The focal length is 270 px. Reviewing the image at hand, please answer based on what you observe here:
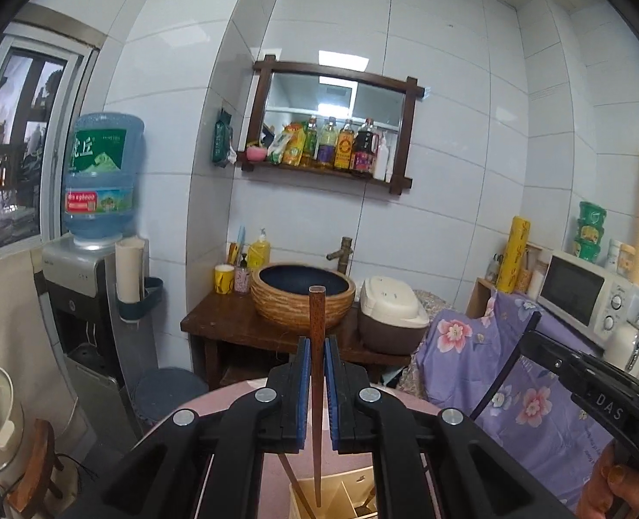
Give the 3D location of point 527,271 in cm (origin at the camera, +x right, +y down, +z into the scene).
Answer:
(97.3, 3.9, 96.6)

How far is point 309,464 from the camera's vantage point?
1.265 feet

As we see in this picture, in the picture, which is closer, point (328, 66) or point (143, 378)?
point (143, 378)

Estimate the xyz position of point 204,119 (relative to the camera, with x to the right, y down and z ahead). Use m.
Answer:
(-0.367, -0.461, 0.719)

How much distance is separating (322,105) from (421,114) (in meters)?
0.46

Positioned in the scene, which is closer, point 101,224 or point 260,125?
point 101,224

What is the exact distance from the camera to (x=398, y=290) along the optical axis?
0.86 meters

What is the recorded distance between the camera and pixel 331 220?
3.863ft

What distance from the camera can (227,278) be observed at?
1062mm

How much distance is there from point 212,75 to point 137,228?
1.916ft

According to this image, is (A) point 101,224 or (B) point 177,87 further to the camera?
(B) point 177,87

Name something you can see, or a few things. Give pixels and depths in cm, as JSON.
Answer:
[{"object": "reddish-brown wooden chopstick", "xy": [317, 332], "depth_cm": 11.3}]

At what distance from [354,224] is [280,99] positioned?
679mm

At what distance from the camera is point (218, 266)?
1.09m

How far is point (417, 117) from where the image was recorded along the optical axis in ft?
3.45

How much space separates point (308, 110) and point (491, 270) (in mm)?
1193

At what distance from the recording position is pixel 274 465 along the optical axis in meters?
0.37

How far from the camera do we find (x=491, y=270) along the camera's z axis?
118.4cm
